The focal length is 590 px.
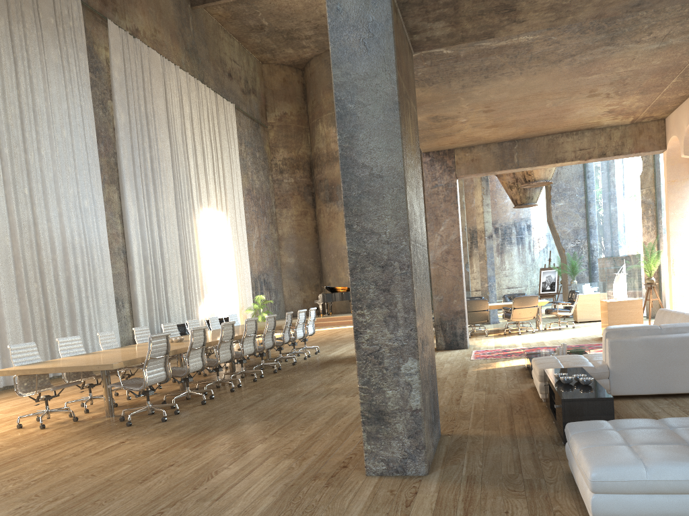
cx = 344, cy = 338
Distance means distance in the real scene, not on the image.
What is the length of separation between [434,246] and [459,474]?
314 inches

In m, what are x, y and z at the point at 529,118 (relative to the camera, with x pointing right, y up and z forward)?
(3.00, 3.55, 9.56)

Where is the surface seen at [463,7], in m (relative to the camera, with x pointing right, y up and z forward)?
(0.85, 2.35, 4.20)

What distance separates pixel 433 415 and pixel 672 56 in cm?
583

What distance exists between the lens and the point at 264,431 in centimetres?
590

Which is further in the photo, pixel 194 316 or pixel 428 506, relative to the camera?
pixel 194 316

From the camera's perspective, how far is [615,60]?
7236mm

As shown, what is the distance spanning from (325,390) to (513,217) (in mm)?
18200

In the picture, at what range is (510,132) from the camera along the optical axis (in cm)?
1034

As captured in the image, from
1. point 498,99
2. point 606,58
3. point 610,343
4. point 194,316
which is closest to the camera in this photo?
point 610,343

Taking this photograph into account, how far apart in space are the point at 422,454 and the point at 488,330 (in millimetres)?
11540

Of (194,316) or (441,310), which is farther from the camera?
(194,316)

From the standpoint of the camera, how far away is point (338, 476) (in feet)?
14.0

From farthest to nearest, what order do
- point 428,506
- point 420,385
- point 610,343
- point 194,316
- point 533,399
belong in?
1. point 194,316
2. point 533,399
3. point 610,343
4. point 420,385
5. point 428,506

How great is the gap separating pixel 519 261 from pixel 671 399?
19046 mm

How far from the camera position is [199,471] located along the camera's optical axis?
470 centimetres

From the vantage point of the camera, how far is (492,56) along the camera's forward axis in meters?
6.74

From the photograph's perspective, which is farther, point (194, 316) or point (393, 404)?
point (194, 316)

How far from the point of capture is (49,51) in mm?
12812

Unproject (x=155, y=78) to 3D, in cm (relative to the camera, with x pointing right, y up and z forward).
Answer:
(-542, 746, 1697)

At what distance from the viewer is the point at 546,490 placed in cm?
365

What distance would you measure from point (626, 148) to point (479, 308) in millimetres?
4452

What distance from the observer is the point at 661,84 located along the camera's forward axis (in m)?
8.34
